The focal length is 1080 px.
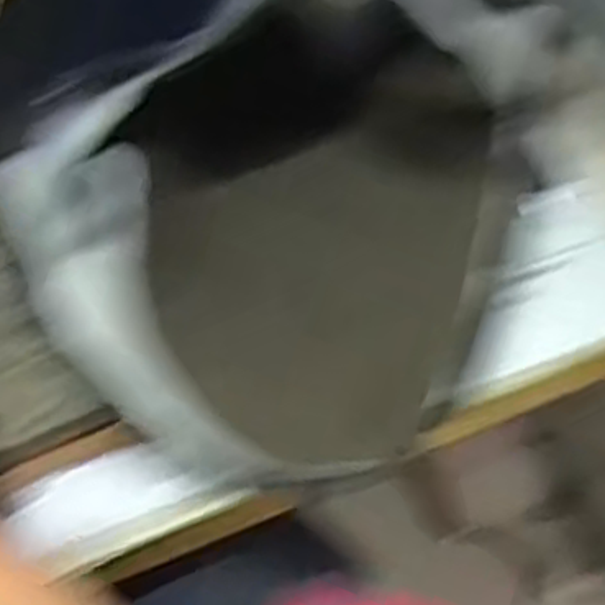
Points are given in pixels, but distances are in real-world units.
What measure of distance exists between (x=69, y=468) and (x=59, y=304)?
6.6cm

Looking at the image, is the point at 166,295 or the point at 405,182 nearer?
the point at 166,295

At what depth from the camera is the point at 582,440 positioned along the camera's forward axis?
4.103ft

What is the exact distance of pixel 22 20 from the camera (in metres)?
0.505

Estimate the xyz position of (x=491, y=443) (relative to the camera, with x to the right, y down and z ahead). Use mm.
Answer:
(205, 153, 1170)

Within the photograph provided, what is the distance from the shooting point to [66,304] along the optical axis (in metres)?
0.436

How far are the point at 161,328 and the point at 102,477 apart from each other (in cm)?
7.2

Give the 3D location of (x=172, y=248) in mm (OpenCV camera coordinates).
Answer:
(-49, -20, 409)

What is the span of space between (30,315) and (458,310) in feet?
0.595

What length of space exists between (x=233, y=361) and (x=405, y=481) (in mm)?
786

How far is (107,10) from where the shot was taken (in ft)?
1.696

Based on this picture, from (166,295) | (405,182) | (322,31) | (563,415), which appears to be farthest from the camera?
(563,415)

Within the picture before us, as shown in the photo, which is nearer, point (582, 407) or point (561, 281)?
point (561, 281)

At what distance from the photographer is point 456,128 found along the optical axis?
0.485m

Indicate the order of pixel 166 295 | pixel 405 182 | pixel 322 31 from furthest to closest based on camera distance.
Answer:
pixel 322 31 > pixel 405 182 > pixel 166 295

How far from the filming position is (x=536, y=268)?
0.487m

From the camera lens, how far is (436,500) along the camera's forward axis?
117.7 cm

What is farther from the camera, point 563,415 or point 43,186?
point 563,415

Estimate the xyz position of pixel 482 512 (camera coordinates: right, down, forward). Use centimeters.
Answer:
(19.9, 23.1, 118.2)

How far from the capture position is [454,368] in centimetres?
46.4

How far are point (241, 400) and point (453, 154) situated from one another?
15.5cm

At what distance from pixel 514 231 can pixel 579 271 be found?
0.114 ft

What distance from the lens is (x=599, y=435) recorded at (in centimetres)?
124.2
